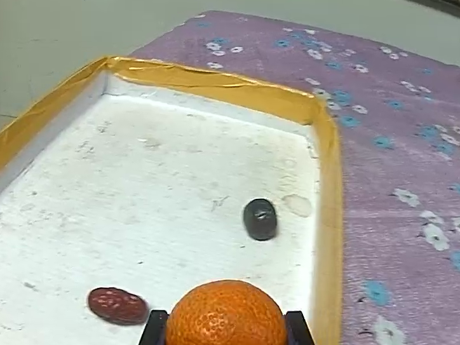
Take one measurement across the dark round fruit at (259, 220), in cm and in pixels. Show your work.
True size ~ 2.6 cm
Opposite edges: (259, 198), (259, 240)
Size in pixels = 240 - 198 = 42 px
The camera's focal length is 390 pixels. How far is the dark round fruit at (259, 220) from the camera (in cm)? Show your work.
Distance from the camera = focal length * true size / size in pixels = 390 * 2.6 / 42 = 24.1 cm
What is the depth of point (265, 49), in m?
0.522
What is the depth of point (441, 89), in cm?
52.9
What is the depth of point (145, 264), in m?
0.221
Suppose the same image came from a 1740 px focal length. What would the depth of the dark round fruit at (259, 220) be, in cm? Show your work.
Distance from the camera = focal length * true size / size in pixels = 1740 * 2.6 / 42 = 107.7 cm
